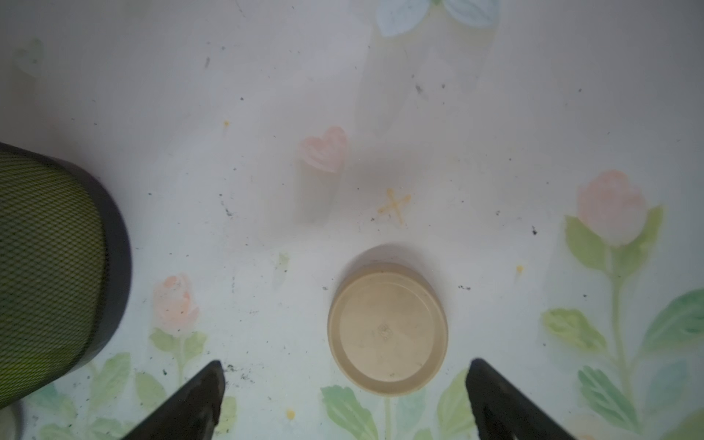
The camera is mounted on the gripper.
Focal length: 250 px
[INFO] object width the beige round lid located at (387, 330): 8.2 cm
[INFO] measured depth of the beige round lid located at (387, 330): 17.8 cm
